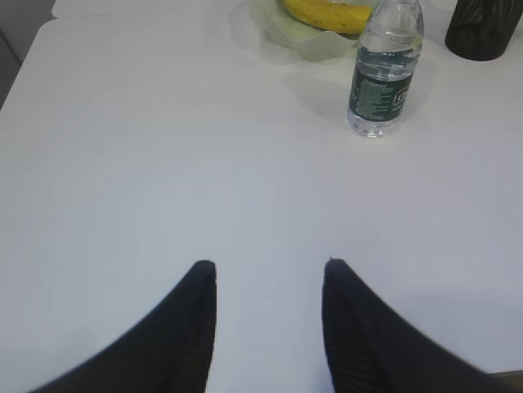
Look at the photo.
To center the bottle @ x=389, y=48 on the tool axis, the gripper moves 11.7 centimeters to the right and 5.7 centimeters up.
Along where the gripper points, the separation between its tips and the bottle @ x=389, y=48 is 30.9 centimeters.
